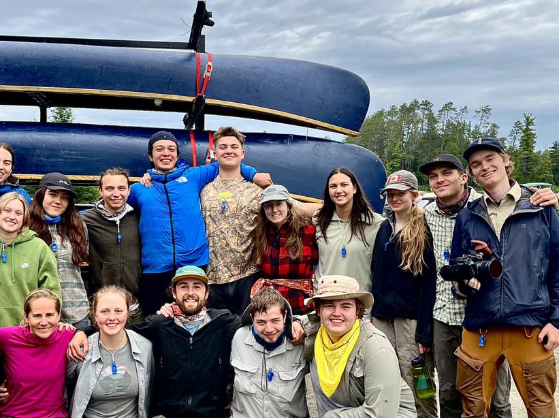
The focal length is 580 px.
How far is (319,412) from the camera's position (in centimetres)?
325

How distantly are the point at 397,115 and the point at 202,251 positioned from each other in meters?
80.8

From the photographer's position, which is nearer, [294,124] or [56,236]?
[56,236]

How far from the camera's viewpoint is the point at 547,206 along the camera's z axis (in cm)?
323

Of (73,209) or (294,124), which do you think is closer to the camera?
(73,209)

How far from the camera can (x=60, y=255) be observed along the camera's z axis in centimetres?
367

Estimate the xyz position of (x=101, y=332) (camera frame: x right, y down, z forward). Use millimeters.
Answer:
(-988, 684, 3124)

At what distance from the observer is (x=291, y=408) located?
10.6ft

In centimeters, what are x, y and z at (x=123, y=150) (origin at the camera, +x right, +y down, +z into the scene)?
(-142, -53, 523)

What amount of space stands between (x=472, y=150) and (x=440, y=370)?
1.31 metres

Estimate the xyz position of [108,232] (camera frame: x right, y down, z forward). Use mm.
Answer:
(-1161, 159, 3864)

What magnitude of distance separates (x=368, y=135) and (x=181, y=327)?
238ft

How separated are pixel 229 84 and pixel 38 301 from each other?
3185mm

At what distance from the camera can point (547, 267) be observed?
3.21 meters

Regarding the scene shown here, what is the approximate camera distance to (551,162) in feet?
250

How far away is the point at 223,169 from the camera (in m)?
4.19

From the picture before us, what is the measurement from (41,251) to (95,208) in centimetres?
56

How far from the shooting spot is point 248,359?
128 inches

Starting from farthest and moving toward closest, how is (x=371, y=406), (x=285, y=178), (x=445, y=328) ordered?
(x=285, y=178)
(x=445, y=328)
(x=371, y=406)

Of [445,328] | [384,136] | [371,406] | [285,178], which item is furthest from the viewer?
[384,136]

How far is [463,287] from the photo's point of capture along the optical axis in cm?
323

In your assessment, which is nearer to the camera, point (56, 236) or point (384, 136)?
point (56, 236)

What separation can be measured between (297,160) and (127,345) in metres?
2.94
